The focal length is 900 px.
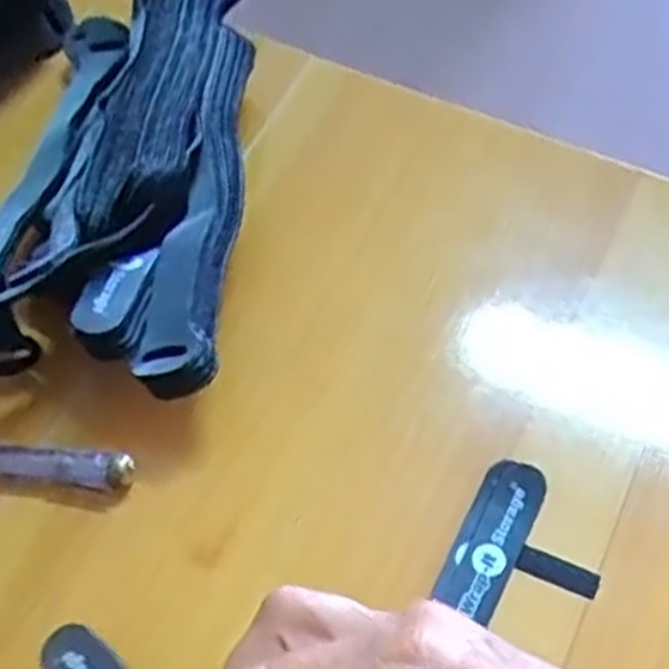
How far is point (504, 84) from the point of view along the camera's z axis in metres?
1.527

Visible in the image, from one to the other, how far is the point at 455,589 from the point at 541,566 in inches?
1.40

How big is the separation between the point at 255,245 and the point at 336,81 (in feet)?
0.300

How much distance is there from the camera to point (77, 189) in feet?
1.314

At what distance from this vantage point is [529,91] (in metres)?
1.544

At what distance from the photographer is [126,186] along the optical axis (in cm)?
38.7

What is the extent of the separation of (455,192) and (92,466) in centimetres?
20.8

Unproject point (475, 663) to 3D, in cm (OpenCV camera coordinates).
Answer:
(3.3, 7.7, 20.3)

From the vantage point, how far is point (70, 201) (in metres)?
0.398

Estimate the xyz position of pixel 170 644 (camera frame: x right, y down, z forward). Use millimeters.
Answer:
(-59, 113, 324)

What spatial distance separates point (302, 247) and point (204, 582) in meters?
0.178

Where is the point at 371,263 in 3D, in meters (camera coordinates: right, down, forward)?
(0.019, -0.032, 0.439)

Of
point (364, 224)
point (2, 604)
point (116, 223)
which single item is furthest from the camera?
point (364, 224)

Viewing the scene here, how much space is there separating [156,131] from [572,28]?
117.3 centimetres

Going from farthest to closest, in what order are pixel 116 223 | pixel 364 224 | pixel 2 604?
pixel 364 224, pixel 116 223, pixel 2 604

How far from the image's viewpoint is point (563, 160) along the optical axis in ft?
1.431

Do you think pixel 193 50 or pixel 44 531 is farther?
pixel 193 50

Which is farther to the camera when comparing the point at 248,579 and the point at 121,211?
the point at 121,211

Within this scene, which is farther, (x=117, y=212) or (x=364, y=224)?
(x=364, y=224)

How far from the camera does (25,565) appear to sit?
13.72 inches

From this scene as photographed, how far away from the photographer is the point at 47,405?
388mm

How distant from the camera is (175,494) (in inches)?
14.63

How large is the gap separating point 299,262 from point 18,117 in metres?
0.159
